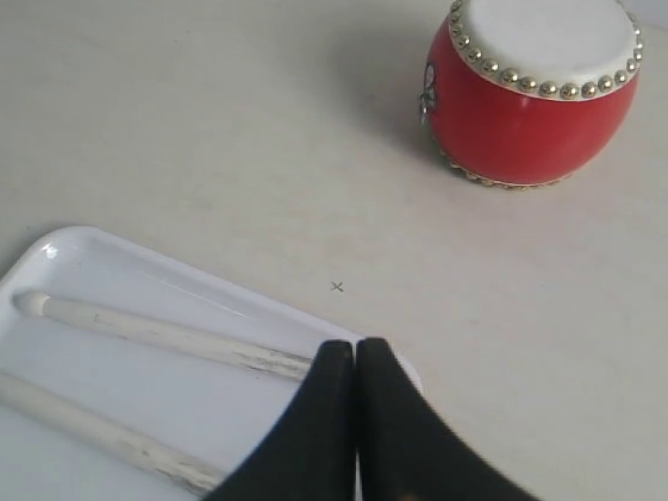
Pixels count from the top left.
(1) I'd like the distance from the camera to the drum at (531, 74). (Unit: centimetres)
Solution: About 33.9 centimetres.
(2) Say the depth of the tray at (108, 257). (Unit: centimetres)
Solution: About 38.4 centimetres.
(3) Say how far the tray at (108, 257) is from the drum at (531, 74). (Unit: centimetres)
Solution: About 28.6 centimetres.
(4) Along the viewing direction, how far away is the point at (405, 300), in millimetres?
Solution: About 375 millimetres.
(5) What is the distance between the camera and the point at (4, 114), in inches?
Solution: About 17.7 inches.
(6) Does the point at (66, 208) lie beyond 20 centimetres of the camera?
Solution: Yes.
